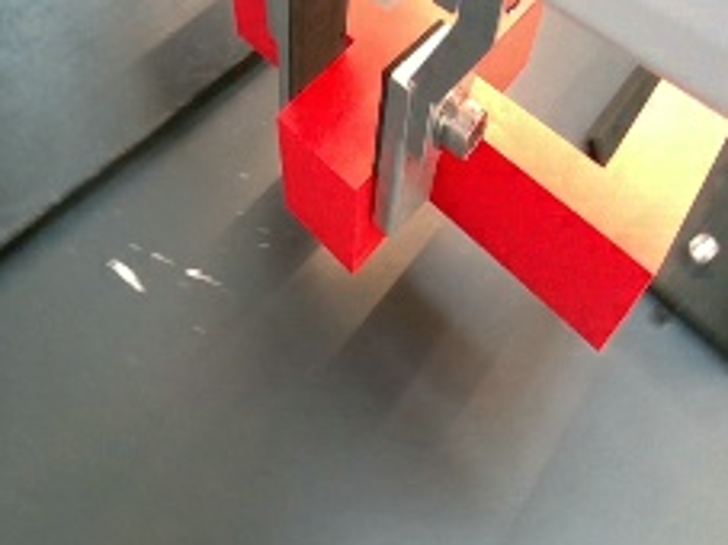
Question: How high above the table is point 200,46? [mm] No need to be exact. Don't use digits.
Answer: Nineteen millimetres.

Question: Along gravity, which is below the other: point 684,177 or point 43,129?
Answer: Point 43,129.

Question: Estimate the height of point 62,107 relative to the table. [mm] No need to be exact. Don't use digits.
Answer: Twenty-six millimetres.

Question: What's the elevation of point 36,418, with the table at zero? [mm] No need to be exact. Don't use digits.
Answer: Zero millimetres.

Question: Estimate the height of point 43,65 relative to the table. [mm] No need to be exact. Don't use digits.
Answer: Thirty-six millimetres.

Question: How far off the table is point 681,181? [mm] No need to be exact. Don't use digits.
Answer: Seventy-eight millimetres.

